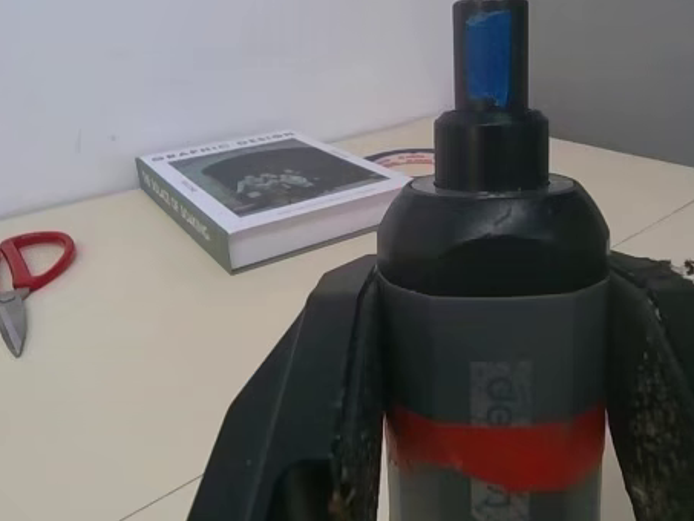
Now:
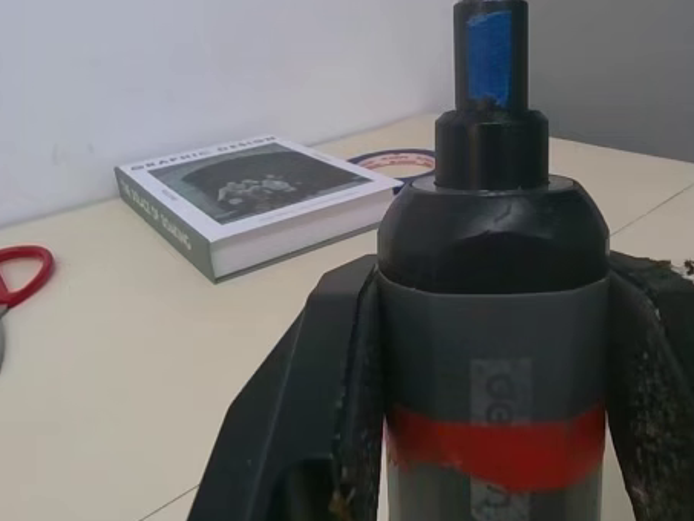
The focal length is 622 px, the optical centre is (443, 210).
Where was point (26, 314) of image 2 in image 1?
[49, 298]
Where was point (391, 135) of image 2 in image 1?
[407, 134]
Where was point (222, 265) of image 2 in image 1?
[240, 257]
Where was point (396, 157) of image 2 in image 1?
[412, 156]
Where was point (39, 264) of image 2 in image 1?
[61, 250]
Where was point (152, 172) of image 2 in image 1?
[172, 163]
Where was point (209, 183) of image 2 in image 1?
[228, 175]
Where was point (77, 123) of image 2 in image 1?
[101, 113]
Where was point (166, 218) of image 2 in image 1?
[185, 209]
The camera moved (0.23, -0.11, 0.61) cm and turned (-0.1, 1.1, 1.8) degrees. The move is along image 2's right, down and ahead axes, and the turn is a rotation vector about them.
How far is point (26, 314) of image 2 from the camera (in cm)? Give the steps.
Match in image 1: (49, 298)
Lens distortion: small
Without the rotation = (49, 298) rotated by (0.1, -1.1, -1.8) degrees = (35, 311)
Shift in x = 35 - 26 = 9 px, too small to triangulate
Depth ≈ 42.9 cm
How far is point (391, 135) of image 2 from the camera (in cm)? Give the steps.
Match in image 1: (407, 134)
Lens distortion: small
Without the rotation = (407, 134) rotated by (0.1, -1.1, -1.8) degrees = (393, 134)
Shift in x = 393 - 391 = 2 px, too small to triangulate
Depth ≈ 81.8 cm
